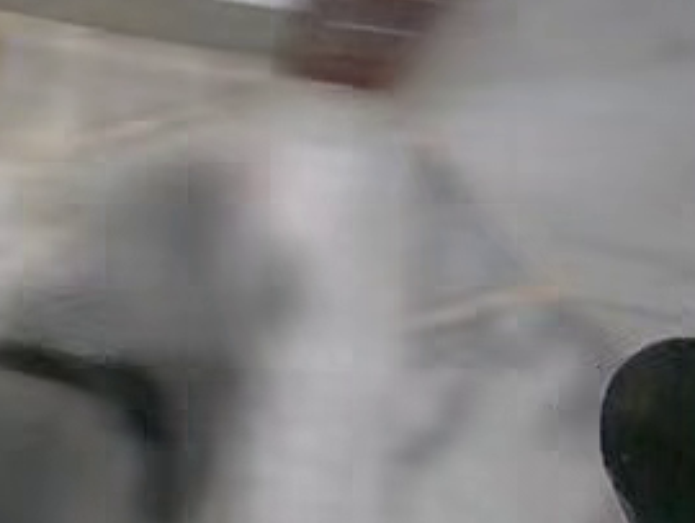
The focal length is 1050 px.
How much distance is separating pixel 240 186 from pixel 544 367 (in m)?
0.21

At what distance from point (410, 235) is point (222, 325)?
126mm

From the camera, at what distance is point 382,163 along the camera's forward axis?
2.126 ft

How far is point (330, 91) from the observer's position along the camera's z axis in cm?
64.7

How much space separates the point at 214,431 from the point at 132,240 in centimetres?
12.5

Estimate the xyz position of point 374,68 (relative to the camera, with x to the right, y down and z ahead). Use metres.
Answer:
(0.014, -0.111, 0.619)

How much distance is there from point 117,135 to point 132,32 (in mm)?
62

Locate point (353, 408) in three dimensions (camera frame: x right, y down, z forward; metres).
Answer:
(0.003, 0.088, 0.631)

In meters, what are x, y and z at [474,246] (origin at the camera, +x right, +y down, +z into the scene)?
(0.075, -0.009, 0.654)

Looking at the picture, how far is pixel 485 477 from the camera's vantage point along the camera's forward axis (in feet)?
2.10

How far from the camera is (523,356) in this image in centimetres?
65.1

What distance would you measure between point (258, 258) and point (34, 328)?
0.463 feet

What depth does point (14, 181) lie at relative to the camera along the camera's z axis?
612 mm

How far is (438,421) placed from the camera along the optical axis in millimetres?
639

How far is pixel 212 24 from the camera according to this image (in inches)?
23.63

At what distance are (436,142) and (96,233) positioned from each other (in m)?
0.21

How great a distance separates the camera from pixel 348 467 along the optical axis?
627 millimetres

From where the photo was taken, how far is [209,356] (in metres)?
0.62
